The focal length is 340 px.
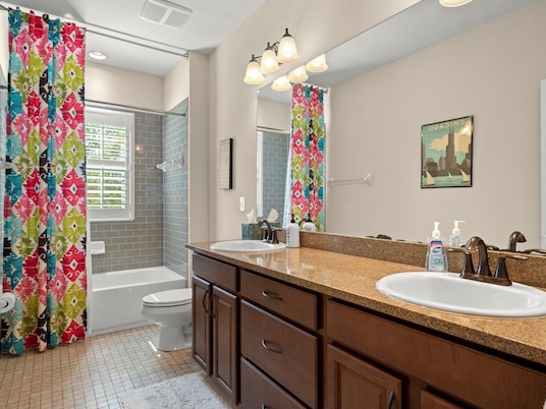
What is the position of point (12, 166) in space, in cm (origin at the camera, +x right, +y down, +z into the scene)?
(-193, -28, 245)

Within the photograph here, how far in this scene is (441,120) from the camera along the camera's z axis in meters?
1.44

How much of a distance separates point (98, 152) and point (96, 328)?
1.96 meters

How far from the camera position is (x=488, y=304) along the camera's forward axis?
3.58 feet

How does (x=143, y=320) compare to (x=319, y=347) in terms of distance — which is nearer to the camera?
(x=319, y=347)

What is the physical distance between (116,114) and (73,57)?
118 cm

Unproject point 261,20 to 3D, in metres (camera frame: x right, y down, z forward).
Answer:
(-0.09, -1.42, 2.61)

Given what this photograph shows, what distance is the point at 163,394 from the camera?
1.99 m

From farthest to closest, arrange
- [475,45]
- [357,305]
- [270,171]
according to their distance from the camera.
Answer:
[270,171]
[475,45]
[357,305]

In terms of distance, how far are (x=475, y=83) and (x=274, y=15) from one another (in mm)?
1659

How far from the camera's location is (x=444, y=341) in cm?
83

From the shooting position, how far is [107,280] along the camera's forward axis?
3722 mm

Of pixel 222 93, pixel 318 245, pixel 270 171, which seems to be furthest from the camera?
pixel 222 93

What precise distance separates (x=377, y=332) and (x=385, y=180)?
0.88 m

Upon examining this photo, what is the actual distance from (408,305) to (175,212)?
3.25m

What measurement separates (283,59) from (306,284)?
1565 millimetres

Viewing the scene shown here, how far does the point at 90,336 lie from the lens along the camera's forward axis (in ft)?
9.37

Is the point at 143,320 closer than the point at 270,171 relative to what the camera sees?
No

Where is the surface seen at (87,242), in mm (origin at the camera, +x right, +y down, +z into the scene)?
(-1572, 323, 2809)

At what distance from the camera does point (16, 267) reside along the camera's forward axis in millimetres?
2506

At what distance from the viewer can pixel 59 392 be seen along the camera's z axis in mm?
2011

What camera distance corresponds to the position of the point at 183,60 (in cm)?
344
